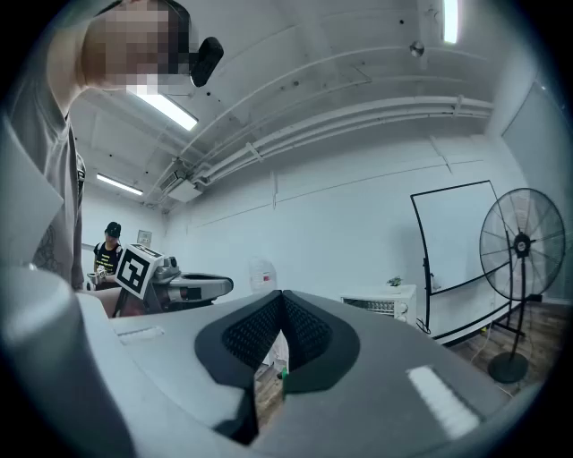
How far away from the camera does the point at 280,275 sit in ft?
5.459

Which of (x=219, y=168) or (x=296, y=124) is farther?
(x=219, y=168)

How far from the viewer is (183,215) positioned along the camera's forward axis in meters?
3.338

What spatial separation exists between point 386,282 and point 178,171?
3725 millimetres

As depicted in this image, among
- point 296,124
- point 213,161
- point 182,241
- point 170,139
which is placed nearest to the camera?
point 296,124

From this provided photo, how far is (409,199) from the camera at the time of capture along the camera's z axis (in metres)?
1.176

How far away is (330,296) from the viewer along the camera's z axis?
4.366 feet

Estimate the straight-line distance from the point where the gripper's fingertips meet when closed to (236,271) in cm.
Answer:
211.9

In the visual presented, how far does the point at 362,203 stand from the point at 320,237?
631 mm

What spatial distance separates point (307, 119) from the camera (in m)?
1.298

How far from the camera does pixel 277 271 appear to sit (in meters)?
1.696

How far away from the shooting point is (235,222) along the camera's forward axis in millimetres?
2241

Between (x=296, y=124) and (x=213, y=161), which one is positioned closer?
(x=296, y=124)

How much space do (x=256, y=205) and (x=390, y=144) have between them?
85.11 inches

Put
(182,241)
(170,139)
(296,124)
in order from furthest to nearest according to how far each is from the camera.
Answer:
1. (182,241)
2. (170,139)
3. (296,124)

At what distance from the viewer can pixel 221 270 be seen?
2.128 metres

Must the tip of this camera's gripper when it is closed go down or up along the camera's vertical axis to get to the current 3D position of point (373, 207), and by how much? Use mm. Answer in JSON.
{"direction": "up", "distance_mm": 263}

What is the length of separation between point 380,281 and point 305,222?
107.5 centimetres

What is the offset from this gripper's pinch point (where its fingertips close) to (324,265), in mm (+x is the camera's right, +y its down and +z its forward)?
(449, 390, 1347)

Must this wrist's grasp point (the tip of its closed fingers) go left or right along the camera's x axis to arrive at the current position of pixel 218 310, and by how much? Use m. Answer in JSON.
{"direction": "left", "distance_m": 0.032}

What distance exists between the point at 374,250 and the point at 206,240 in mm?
2828

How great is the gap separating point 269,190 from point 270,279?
130.1cm

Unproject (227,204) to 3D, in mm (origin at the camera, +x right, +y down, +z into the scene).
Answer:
(-1098, -412, 2467)

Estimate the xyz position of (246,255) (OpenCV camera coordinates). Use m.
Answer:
(-0.579, 0.445, 1.969)

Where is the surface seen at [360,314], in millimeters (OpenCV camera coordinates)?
(43, 51, 64)

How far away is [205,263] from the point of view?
2.369 metres

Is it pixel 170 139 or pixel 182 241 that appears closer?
pixel 170 139
